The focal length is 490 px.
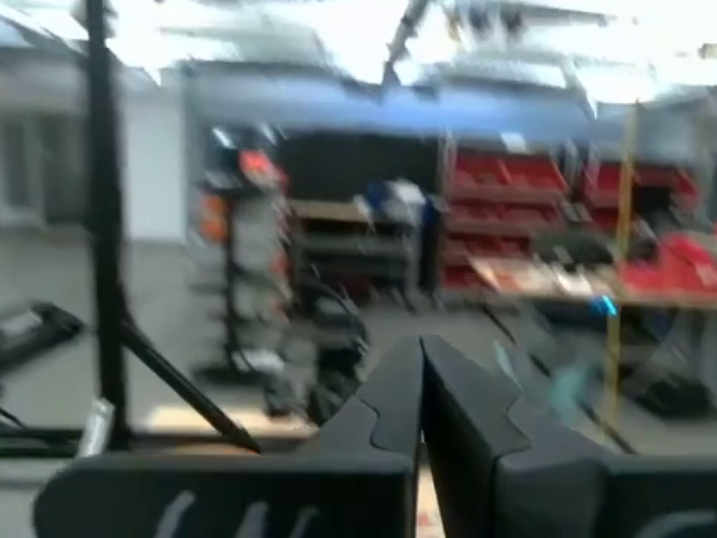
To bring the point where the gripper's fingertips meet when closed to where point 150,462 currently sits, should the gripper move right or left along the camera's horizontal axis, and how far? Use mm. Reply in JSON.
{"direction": "left", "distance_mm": 29}

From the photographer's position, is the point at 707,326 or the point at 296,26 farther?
the point at 296,26

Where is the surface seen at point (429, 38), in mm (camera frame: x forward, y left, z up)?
(3734, -550, 1786)

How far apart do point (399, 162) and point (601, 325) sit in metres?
1.865

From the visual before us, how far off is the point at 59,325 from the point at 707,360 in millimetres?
3209

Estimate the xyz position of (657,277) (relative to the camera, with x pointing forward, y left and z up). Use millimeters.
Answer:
(2430, -1535, -42)

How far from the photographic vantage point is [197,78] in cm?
398.5

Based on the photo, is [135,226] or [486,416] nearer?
[486,416]

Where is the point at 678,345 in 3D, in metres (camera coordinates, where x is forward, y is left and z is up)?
(3.017, -2.045, -0.491)

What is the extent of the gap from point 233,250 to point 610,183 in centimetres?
292.7

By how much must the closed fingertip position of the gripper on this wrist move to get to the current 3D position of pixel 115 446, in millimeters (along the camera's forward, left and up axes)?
(643, 389, -255)

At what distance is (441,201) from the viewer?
12.389ft

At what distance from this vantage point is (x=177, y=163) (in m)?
4.214

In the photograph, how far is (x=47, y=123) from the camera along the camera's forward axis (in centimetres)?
427.4

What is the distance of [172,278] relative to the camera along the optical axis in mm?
4179

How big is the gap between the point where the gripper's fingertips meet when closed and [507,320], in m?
4.083

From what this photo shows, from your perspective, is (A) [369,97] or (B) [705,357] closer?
(B) [705,357]

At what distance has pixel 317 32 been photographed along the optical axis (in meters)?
3.730

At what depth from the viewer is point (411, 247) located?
12.319 feet

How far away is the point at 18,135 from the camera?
13.718 ft

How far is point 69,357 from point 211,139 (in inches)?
78.92

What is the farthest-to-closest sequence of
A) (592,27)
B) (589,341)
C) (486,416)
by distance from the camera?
(592,27) → (589,341) → (486,416)

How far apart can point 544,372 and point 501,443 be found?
329.6 centimetres

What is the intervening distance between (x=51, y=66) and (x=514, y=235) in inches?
159.19

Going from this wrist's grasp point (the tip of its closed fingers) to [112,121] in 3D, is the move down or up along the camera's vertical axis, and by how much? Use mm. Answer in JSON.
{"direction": "up", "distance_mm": 215}

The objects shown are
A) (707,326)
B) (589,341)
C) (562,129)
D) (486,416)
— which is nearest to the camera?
(486,416)

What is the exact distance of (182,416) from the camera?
2.923 feet
